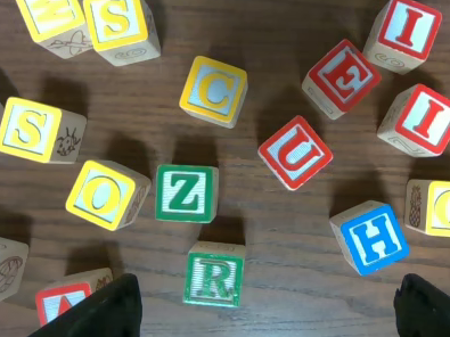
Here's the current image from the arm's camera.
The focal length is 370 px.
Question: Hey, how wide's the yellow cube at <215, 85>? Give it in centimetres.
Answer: Somewhere near 3.2 cm.

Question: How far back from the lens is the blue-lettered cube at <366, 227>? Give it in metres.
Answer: That's 0.198 m.

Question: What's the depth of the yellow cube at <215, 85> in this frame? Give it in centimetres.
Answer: The depth is 19.7 cm.

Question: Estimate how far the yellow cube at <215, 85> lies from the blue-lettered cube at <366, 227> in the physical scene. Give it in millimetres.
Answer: ~110 mm

